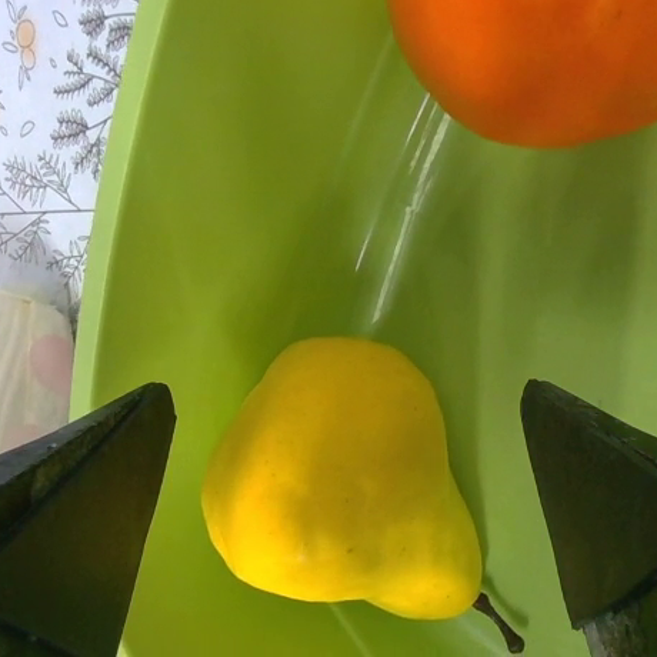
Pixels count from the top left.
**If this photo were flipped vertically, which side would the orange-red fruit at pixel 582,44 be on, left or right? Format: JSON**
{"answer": "right"}

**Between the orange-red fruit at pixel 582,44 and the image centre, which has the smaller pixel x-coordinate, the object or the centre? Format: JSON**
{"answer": "the centre"}

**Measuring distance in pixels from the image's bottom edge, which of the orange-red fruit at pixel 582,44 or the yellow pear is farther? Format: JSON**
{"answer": "the orange-red fruit"}

